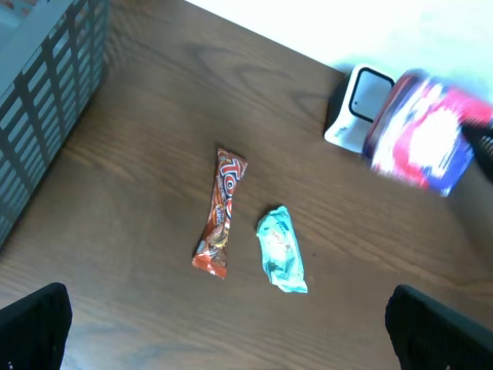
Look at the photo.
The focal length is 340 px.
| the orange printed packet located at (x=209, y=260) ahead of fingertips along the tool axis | 29.0 centimetres |
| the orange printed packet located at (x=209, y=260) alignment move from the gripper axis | 2.3 centimetres left and 21.8 centimetres down |
